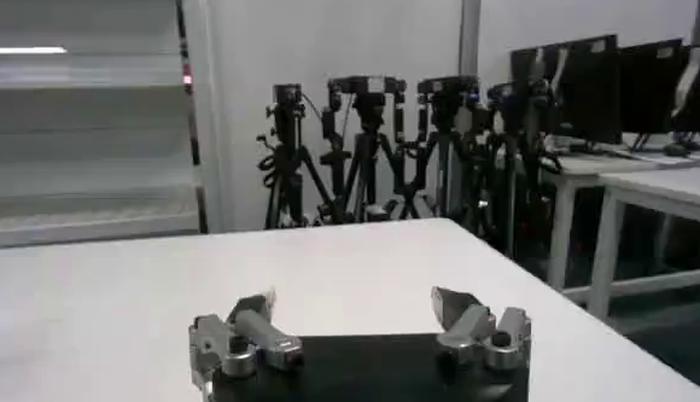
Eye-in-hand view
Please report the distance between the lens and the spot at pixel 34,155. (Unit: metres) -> Roughly 1.26 m.
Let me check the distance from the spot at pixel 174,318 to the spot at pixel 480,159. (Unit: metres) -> Estimated: 1.15 m.
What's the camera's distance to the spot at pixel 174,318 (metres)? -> It's 0.42 m away.
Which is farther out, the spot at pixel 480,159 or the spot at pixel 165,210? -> The spot at pixel 480,159 is more distant.
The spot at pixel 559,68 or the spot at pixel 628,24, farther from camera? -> The spot at pixel 628,24 is deeper.
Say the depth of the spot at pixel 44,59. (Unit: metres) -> The camera is 1.25 m from the spot at pixel 44,59.
